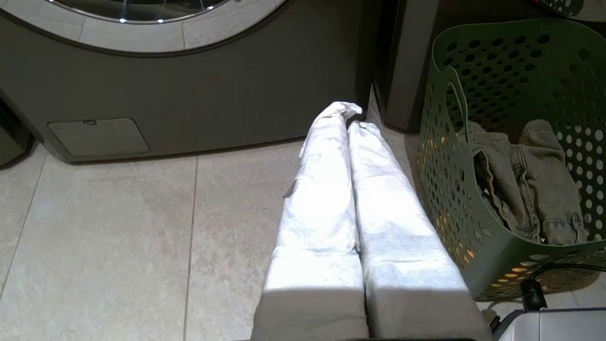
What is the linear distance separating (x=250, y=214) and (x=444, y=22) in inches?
18.60

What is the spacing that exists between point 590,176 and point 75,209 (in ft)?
2.959

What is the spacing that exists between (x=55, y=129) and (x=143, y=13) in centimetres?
30.6

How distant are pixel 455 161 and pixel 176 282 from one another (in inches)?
19.70

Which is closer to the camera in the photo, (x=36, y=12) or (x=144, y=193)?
(x=36, y=12)

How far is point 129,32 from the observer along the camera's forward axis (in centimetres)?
62.7

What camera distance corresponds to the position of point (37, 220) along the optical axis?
0.829m

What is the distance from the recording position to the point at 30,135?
91.1cm

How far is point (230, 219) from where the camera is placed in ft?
2.662

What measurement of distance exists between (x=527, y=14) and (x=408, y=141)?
12.54 inches

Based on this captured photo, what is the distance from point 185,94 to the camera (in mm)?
728

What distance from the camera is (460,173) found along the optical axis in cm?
57.7

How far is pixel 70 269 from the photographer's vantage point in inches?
30.45

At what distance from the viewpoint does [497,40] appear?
0.676 meters

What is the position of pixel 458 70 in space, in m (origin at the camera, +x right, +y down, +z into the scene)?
(0.260, -0.167, 0.713)

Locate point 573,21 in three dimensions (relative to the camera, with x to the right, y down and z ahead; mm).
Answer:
(411, -227, 639)

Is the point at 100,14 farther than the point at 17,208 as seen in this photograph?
No

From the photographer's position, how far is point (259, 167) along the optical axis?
2.839 feet

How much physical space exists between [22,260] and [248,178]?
432 mm

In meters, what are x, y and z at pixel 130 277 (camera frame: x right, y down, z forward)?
(-0.300, 0.186, 0.761)
